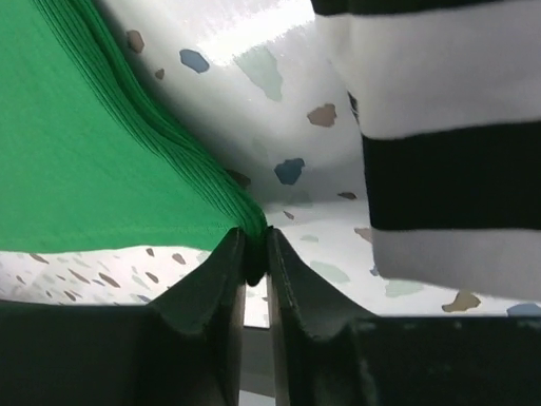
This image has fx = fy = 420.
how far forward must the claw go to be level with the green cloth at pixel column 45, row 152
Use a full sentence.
The forward distance from the fingertips along the approach axis to the green cloth is 5.2 centimeters.
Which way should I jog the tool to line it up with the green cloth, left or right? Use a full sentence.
Horizontally, the green cloth is offset from the gripper to the left.
